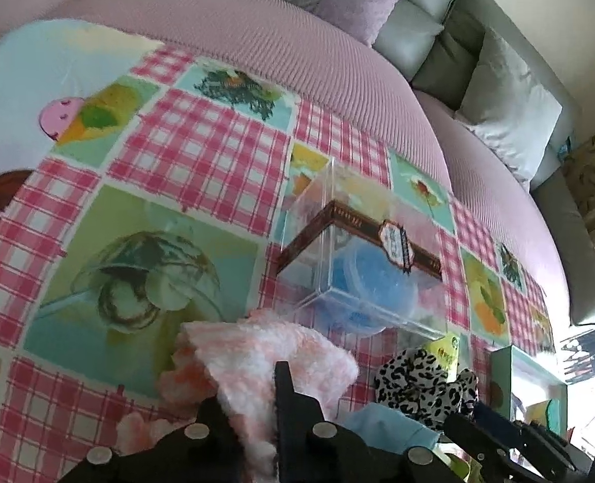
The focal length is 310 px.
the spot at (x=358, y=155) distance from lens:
333 mm.
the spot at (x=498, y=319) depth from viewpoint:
347 mm.
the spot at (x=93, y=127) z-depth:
186 mm.
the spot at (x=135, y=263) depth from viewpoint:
160 mm.
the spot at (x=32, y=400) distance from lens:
94 mm.
